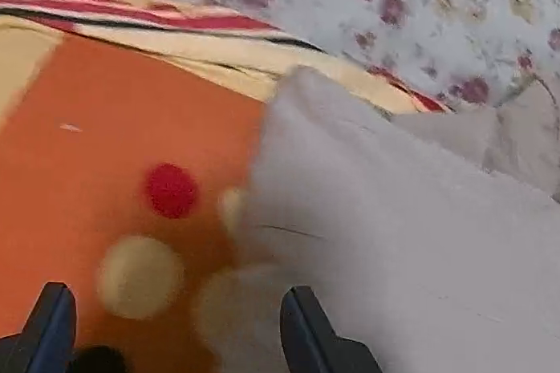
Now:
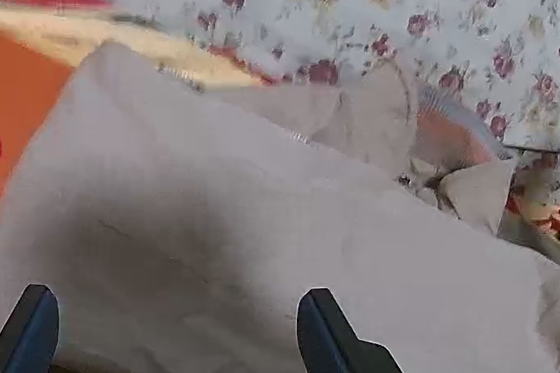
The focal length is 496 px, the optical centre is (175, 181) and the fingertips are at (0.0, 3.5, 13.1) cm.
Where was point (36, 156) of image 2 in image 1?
[256, 201]
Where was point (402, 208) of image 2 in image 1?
[552, 224]
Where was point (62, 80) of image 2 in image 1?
[256, 111]
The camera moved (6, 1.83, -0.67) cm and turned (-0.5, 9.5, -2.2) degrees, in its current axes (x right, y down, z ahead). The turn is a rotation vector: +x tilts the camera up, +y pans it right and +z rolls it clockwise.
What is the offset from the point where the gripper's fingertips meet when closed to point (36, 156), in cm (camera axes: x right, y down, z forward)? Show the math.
In image 1: (256, 201)
Lens distortion: small
With the camera's turn undone = (256, 201) rotated by (0.5, -9.5, 2.2) degrees = (172, 198)
Parallax in x = 172 - 36 = 136 px
Pixels from centre = 172 - 175 = -3 px
Depth = (focal length * move right - pixels from centre * move ahead) / parallax = (496 * 6 - (-3) * (-0.67)) / 136 = (2976 - 2.01) / 136 = 2973.99 / 136 = 21.9 cm
Right of the camera ≈ -6.3 cm
Down from the camera ≈ -1.2 cm
From the fingertips = (right, down, depth) - fingertips = (-6.3, -1.2, 21.9) - (0.0, 3.5, 13.1) = (-6.3, -4.7, 8.8) cm
Between the fingers? no
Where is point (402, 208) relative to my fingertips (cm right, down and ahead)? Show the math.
In image 1: (552, 224)
Lens distortion: too large to triangulate
Depth ≈ 24.6 cm
Right of the camera ≈ 12.2 cm
Down from the camera ≈ 1.4 cm
From the fingertips = (right, down, depth) - fingertips = (12.2, 1.4, 24.6) - (0.0, 3.5, 13.1) = (12.2, -2.1, 11.5) cm
Between the fingers? no
